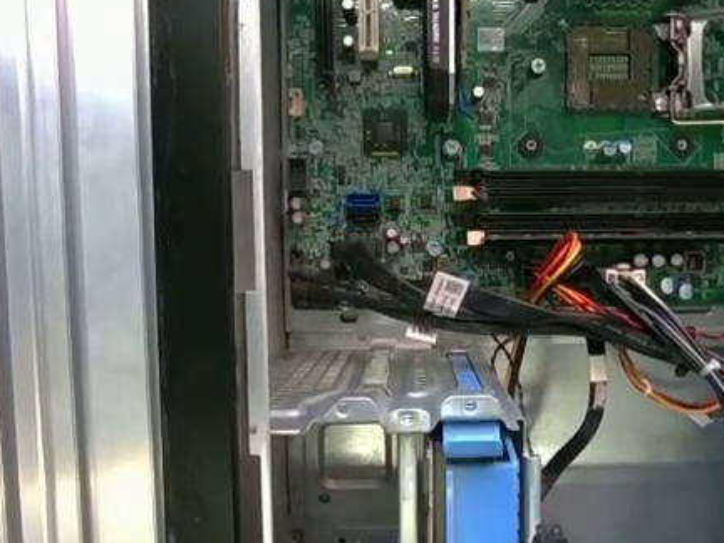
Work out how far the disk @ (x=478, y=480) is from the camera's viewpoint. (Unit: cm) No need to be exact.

~19 cm

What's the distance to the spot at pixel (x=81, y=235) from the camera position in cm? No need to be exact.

~35 cm

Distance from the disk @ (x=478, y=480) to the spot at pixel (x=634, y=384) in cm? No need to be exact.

~16 cm

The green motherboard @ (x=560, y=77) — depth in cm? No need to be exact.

~32 cm

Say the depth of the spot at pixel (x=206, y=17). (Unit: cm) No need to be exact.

~17 cm

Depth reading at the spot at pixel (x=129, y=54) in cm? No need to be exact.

~35 cm

